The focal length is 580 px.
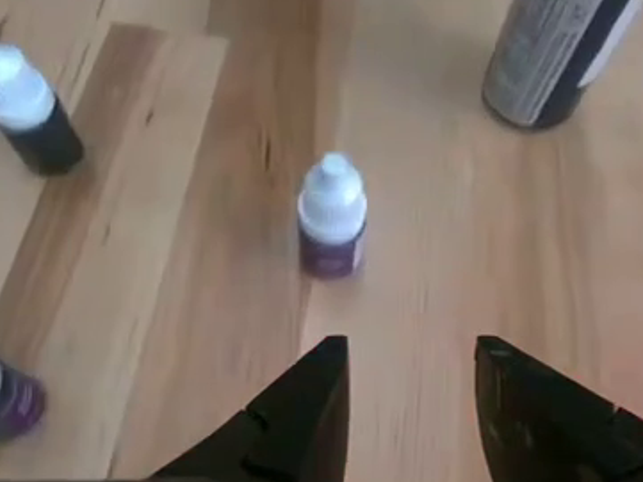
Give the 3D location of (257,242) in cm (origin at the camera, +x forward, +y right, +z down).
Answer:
(18.0, -1.9, 0.1)

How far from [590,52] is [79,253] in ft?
0.539

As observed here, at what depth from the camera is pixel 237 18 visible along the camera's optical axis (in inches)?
8.77

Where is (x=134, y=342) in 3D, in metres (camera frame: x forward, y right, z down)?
(0.165, -0.052, 0.029)

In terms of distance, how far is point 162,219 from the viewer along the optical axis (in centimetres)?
18.3

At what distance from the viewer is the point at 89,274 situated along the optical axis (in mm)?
174

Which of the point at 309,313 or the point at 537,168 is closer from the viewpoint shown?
the point at 309,313

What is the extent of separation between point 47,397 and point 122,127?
0.296 feet

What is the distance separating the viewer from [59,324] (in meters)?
0.167

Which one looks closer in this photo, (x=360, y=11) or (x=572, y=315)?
(x=572, y=315)

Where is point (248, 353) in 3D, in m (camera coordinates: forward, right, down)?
(0.164, -0.020, 0.032)

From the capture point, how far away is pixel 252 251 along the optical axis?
178mm

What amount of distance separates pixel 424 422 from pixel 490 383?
0.071 metres

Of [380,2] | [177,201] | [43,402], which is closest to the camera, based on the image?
[43,402]

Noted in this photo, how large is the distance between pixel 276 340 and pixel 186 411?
3.1 centimetres

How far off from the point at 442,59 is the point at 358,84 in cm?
3.5

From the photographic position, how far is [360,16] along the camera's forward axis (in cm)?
22.5

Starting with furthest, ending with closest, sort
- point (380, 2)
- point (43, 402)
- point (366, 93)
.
point (380, 2) > point (366, 93) > point (43, 402)

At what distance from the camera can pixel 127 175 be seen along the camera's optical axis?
0.190 meters

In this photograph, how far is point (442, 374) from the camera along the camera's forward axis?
16.2 cm

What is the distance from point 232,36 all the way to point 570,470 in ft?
0.642

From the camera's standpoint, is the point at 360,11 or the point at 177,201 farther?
the point at 360,11

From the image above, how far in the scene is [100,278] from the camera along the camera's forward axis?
6.84 inches
